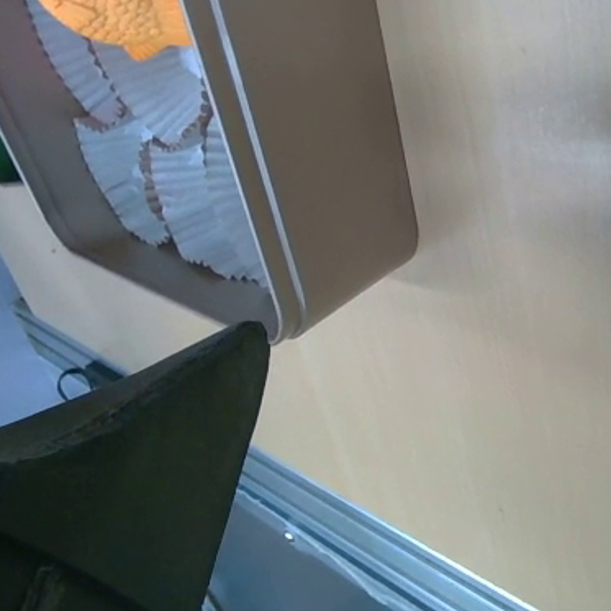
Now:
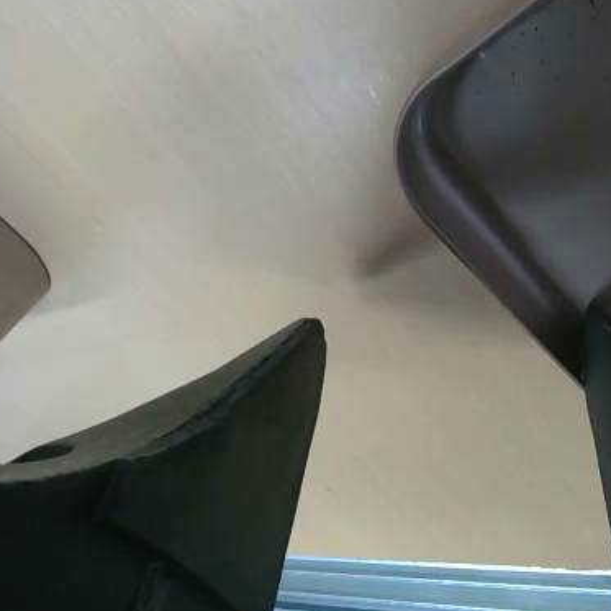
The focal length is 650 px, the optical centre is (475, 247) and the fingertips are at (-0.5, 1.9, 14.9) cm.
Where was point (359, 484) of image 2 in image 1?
[537, 520]
